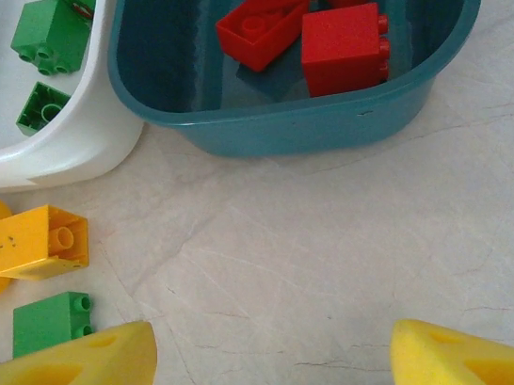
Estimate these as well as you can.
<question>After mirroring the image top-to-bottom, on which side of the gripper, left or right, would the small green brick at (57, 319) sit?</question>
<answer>left</answer>
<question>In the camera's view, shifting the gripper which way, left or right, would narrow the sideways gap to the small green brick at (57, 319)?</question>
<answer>left</answer>
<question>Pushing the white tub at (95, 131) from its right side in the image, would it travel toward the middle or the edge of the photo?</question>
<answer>the edge</answer>
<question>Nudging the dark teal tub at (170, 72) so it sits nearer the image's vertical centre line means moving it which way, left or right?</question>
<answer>right</answer>
